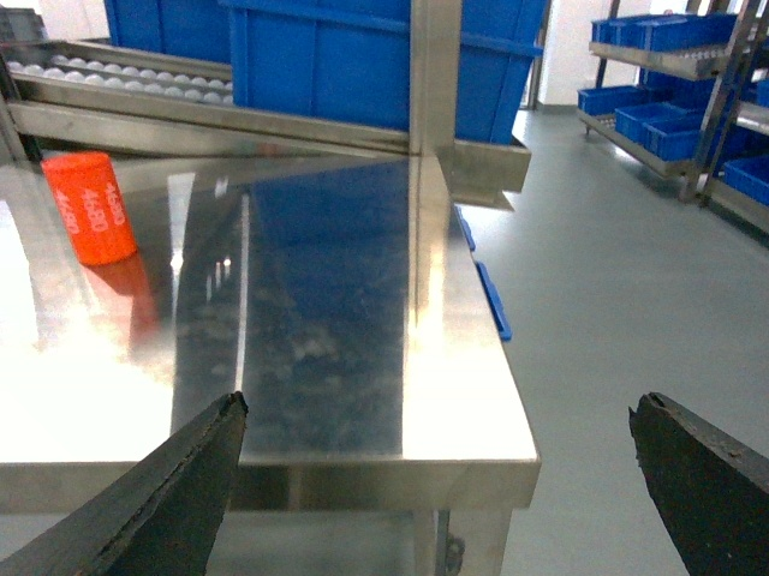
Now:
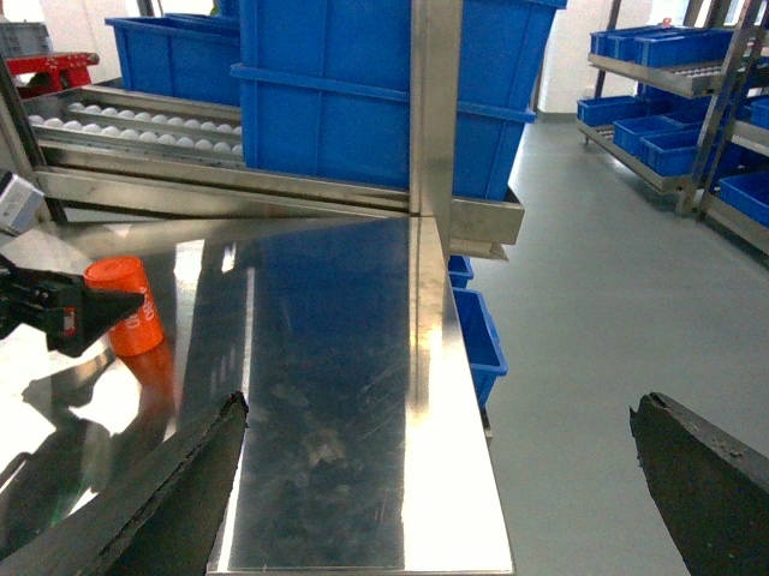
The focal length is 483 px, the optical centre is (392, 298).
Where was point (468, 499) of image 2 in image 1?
[480, 390]
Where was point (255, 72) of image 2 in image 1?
[244, 1]
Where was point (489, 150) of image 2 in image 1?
[494, 88]
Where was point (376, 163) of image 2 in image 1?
[374, 104]
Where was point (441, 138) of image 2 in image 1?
[444, 66]
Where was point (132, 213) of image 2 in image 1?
[115, 153]
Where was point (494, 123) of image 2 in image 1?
[499, 57]
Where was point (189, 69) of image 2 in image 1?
[179, 23]
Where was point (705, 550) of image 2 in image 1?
on the gripper
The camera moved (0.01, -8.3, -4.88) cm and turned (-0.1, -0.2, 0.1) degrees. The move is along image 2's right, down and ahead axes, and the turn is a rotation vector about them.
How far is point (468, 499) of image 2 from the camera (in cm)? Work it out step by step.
In image 1: (480, 390)
Lens distortion: small
Corrected for the turn = (480, 390) rotated by (0.1, 0.2, -0.1) degrees = (482, 389)
Disparity in y = 389 - 499 = -110 px
Pixels from centre = 389 - 298 = 91 px
Depth = (focal length * move down - pixels from centre * move ahead) / disparity = (483 * (-8.3) - 91 * (-4.88)) / (-110) = (-4008.9 - (-444.08)) / (-110) = -3564.82 / (-110) = 32.4 cm
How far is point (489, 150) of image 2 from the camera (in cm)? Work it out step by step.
In image 1: (494, 88)
Lens distortion: small
Corrected for the turn = (494, 88) rotated by (0.1, 0.2, -0.1) degrees = (495, 87)
Disparity in y = 87 - 150 = -63 px
Pixels from centre = 87 - 298 = -211 px
Depth = (focal length * move down - pixels from centre * move ahead) / disparity = (483 * (-8.3) - (-211) * (-4.88)) / (-63) = (-4008.9 - 1029.68) / (-63) = -5038.58 / (-63) = 80.0 cm
